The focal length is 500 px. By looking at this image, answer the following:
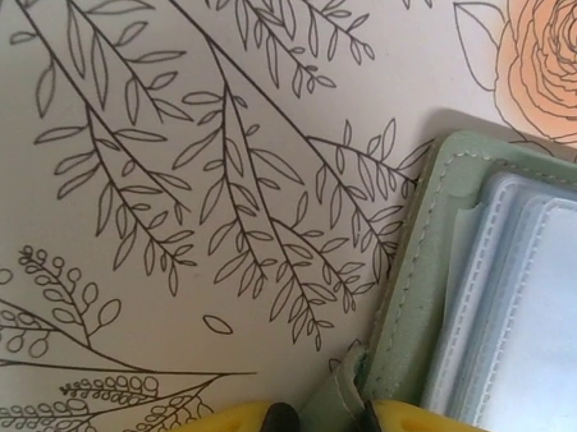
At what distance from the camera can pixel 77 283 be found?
0.077 meters

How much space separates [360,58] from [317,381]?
5.8 centimetres

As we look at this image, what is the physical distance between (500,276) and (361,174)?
0.033 m

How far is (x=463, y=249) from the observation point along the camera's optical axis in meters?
0.091

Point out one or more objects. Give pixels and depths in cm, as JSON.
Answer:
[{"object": "flowered tablecloth", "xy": [90, 124], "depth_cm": 7.2}, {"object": "flat grey-green stitched card holder", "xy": [410, 277], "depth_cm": 9.0}]

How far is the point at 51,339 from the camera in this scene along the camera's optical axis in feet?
0.256

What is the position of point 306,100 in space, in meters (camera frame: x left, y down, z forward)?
(-0.003, -0.018, 0.079)

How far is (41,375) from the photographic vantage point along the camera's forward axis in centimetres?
7.9

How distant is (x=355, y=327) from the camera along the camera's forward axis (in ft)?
0.300

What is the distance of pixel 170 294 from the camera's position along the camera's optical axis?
0.081 metres

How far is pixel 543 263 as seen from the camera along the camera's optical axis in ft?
0.290

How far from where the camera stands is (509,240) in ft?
0.290

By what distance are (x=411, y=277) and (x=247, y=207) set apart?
33 mm

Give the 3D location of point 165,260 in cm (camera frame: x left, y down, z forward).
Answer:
(1.9, 0.7, 8.0)

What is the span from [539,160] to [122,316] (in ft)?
0.260
